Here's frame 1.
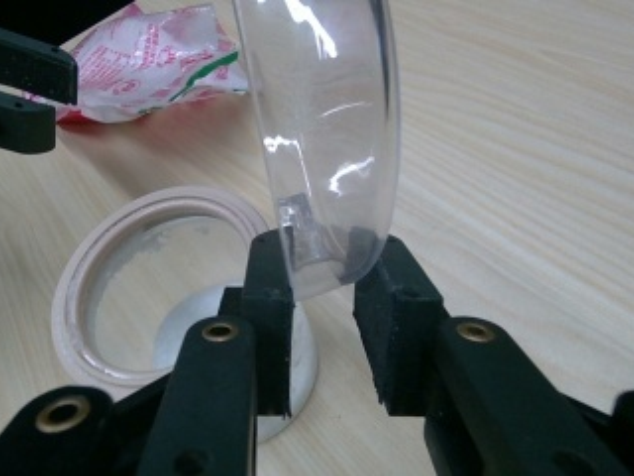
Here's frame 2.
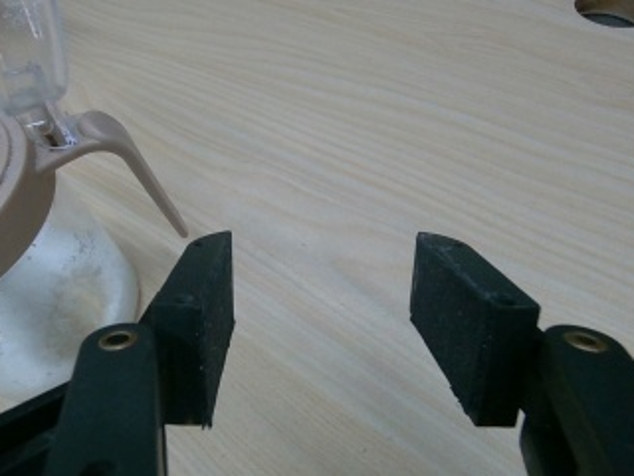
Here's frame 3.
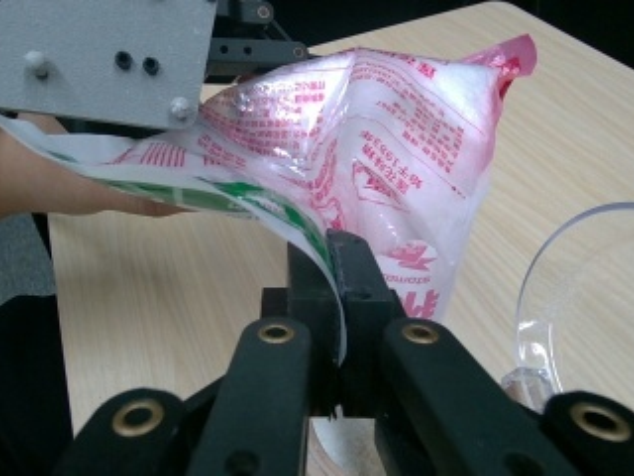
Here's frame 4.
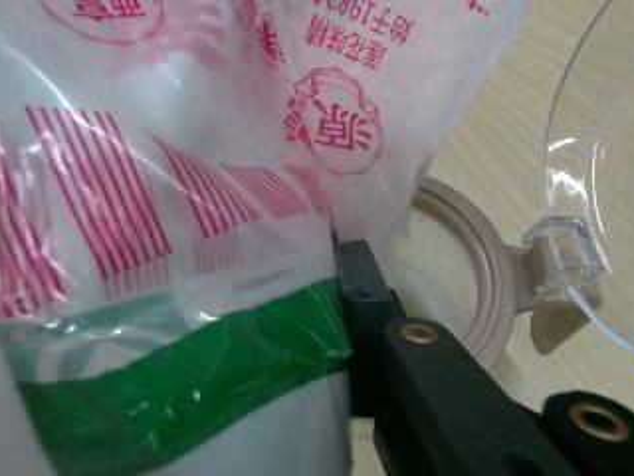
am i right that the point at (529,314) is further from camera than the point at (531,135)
No.

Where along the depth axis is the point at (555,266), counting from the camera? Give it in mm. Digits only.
117

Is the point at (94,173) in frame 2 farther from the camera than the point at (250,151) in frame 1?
No.

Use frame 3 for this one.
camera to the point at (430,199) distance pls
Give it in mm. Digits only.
151

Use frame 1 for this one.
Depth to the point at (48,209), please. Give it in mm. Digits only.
298

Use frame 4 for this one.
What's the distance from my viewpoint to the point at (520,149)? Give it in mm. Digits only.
258

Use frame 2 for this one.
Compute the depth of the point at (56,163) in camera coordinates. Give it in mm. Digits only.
127

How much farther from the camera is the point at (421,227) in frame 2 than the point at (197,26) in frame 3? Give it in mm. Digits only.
95

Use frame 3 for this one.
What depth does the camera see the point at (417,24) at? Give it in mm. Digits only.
543

